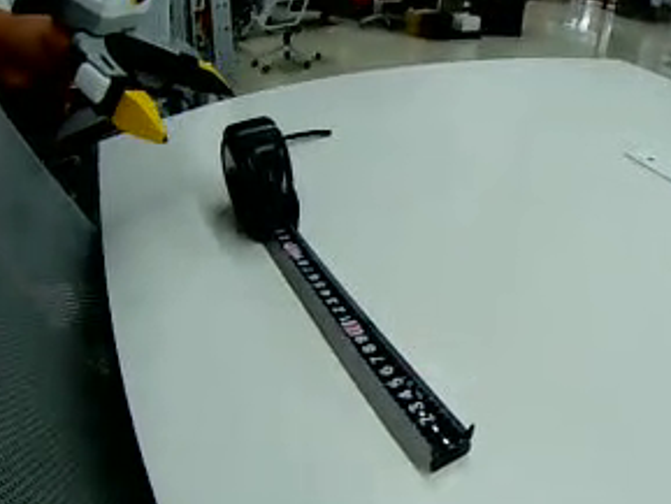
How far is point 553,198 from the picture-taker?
1.432 ft

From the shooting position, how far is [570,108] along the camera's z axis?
67.4cm

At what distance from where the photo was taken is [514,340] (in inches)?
11.40

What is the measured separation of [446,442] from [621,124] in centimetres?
62.2

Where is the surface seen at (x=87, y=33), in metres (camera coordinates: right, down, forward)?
(-0.223, -0.190, 0.356)

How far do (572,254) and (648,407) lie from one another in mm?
156

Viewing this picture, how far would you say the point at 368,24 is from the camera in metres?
4.766

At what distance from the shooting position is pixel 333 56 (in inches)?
147.62

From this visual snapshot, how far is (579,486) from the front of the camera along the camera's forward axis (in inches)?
7.93

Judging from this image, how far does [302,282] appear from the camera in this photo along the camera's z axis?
1.100 feet

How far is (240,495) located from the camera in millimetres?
221

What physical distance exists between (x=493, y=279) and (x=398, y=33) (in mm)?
4665

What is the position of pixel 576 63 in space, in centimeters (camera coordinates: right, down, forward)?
(50.5, -44.0, 94.5)

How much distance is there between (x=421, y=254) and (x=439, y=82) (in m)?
0.492

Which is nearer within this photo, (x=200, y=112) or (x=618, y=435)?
(x=618, y=435)

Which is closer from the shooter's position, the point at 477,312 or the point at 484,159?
the point at 477,312

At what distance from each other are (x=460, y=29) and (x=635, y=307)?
446.1 centimetres

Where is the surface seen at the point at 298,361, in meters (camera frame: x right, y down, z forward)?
(-0.023, 0.064, 0.291)

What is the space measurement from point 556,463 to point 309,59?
12.610 ft

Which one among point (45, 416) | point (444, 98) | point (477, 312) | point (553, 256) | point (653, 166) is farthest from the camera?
point (444, 98)

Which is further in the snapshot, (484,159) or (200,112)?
(200,112)

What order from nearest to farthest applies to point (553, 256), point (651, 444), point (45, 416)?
1. point (651, 444)
2. point (45, 416)
3. point (553, 256)

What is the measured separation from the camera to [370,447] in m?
0.237
